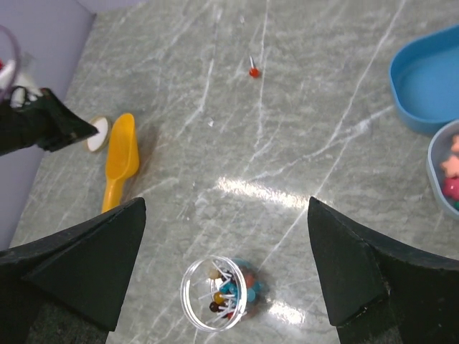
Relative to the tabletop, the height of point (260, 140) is zero inches.
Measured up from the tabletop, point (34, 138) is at six inches.
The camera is fourteen inches above the tabletop.
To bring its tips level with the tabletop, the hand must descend nine inches.
